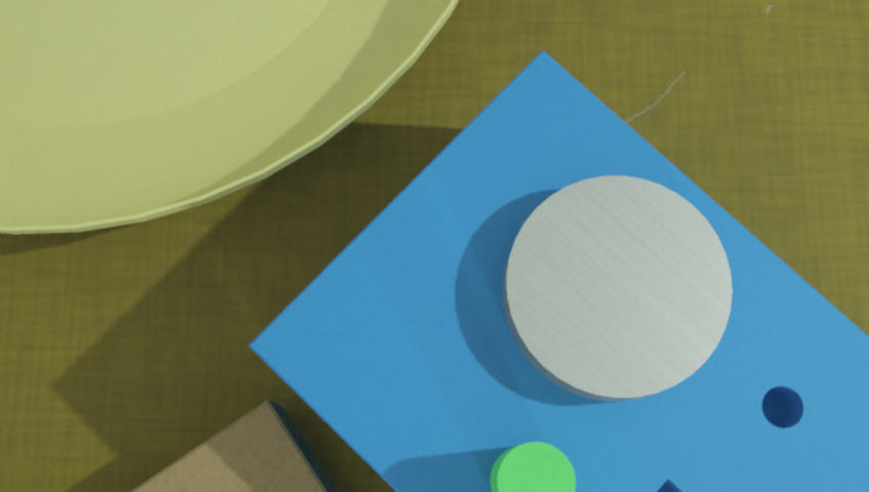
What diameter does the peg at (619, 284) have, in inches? 2
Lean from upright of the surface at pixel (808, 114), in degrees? 90
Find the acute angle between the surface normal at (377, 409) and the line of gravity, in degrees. 0
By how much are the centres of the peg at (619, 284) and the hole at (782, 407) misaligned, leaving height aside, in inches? 2
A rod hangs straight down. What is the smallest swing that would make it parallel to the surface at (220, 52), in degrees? 90
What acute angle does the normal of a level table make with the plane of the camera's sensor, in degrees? 78
